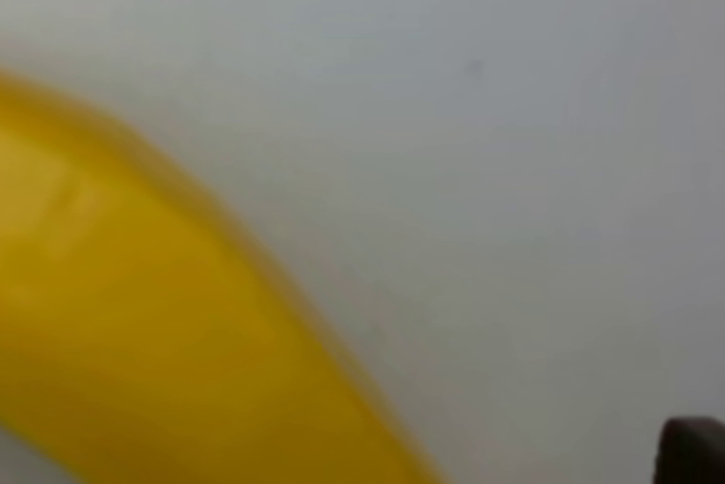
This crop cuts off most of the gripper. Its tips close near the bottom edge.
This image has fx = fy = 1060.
offset to the banana at (53, 278), gripper frame: Left: 0.9 inches, up: 0.9 inches, forward: 0.2 inches
